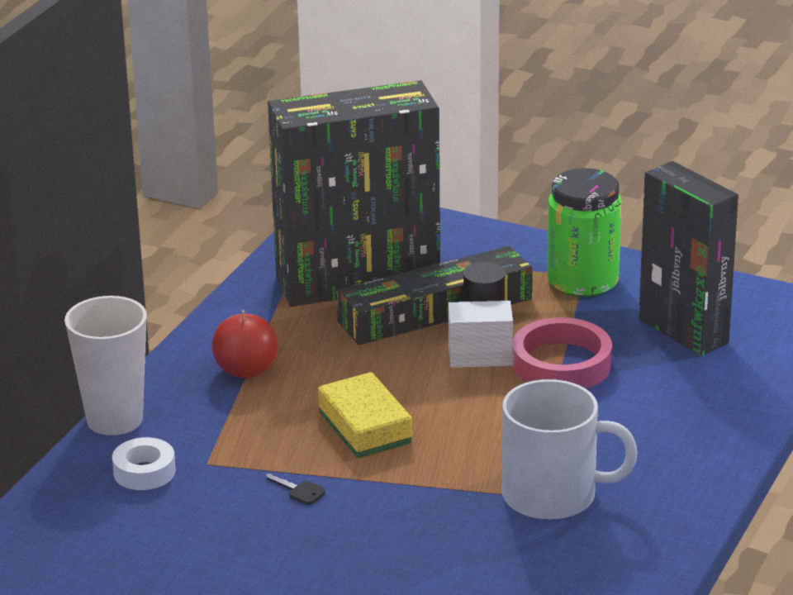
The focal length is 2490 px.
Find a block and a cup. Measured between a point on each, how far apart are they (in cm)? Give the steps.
Block: pixel (480, 334), depth ≈ 241.4 cm
Cup: pixel (109, 361), depth ≈ 229.0 cm
Gap in the image plane ≈ 34.6 cm
Depth gap = 241.4 - 229.0 = 12.4 cm
Distance = sqrt(gap in the image plane^2 + depth gap^2) = sqrt(34.6^2 + 12.4^2) = 36.8 cm
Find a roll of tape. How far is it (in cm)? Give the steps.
Location: (145, 473)
Opposite edges: (112, 464), (174, 464)
Span in the image = 174 - 112 = 62 px
Actual span ≈ 5.6 cm
Depth = focal length * actual span / span in the image = 2490 * 5.6 / 62 = 224.9 cm
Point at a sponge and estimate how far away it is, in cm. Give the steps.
Location: (365, 415)
Opposite edges: (339, 435), (390, 394)
Span in the image = sqrt((390 - 339)^2 + (435 - 394)^2) = 65 px
Actual span ≈ 6.3 cm
Depth = focal length * actual span / span in the image = 2490 * 6.3 / 65 = 241.3 cm
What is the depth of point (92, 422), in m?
2.342
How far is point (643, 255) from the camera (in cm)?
246.1
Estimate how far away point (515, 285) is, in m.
2.521
